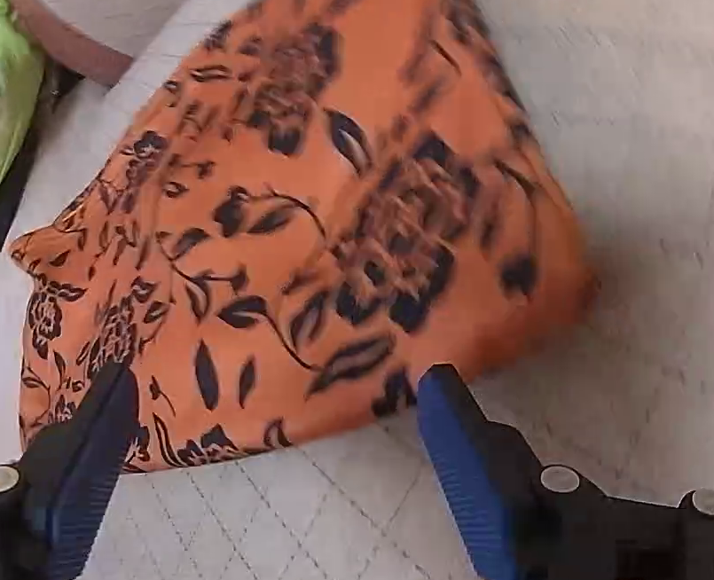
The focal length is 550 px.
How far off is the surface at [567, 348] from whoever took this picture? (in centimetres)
18.6cm
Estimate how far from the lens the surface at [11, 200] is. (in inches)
27.4in
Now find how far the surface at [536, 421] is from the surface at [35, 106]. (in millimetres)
689mm
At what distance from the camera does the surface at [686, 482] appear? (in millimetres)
144mm
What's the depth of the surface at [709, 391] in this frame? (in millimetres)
147mm
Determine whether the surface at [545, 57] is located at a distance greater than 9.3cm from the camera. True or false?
True
